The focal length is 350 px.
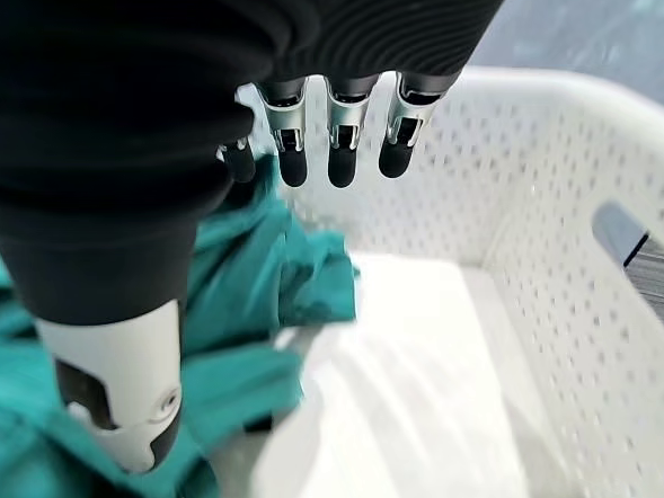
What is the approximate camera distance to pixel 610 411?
0.20 meters

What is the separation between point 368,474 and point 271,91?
0.21 m

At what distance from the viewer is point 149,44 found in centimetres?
4.3

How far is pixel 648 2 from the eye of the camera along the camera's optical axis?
14.04 inches

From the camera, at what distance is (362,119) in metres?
0.17

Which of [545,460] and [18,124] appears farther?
[545,460]

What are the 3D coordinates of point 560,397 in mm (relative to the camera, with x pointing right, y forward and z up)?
(148, 236, -97)

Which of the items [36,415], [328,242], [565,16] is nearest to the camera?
[36,415]

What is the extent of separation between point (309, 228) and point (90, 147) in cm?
30.6

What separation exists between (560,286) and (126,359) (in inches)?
10.39

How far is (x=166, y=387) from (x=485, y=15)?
10.7cm

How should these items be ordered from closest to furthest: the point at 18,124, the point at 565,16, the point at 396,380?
the point at 18,124, the point at 396,380, the point at 565,16

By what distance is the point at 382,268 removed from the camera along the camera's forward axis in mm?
337

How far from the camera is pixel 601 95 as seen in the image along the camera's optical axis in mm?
237

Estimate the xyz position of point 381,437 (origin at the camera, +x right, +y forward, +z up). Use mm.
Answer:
(31, 221, -118)

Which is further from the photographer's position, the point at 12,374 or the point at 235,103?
the point at 12,374

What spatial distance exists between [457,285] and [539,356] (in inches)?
3.42

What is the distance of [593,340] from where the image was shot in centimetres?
21.6

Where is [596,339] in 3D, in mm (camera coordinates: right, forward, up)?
(154, 214, -53)

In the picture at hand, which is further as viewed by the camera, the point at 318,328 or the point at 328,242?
the point at 328,242

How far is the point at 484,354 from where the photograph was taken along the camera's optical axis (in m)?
0.28

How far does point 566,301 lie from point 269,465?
0.21 meters

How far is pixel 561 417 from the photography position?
0.760ft
